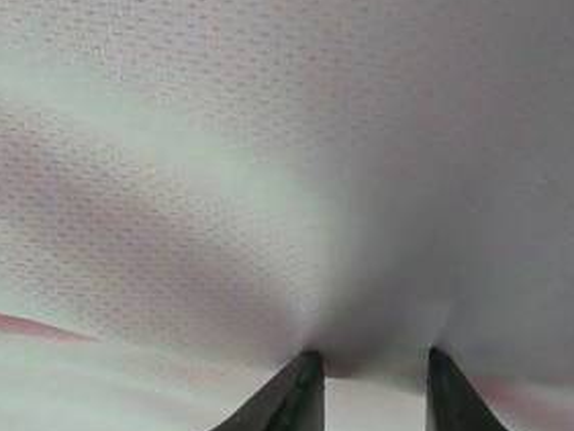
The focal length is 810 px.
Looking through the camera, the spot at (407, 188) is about 0.114 m away.
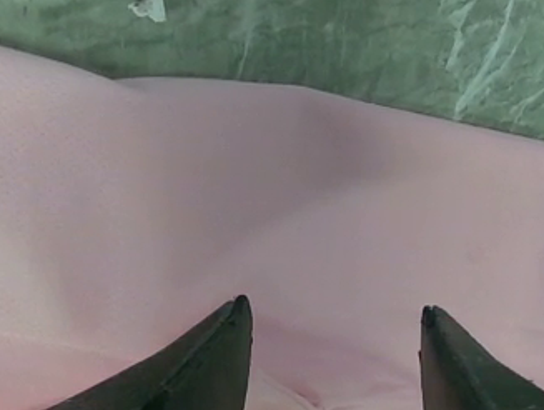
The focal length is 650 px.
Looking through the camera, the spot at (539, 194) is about 0.239 m away.
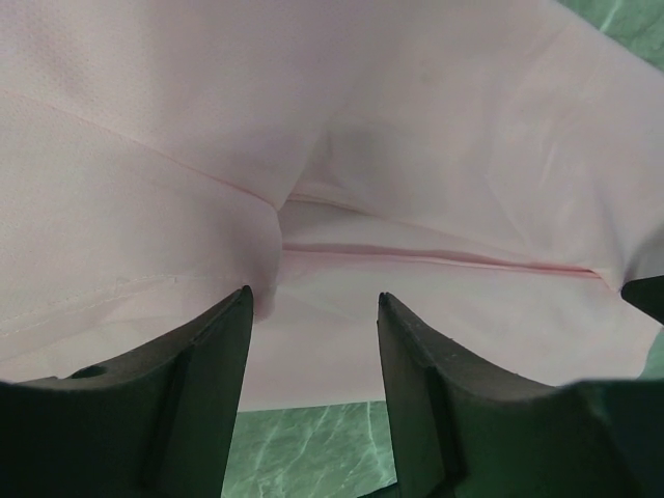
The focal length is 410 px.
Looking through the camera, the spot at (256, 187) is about 0.168 m away.
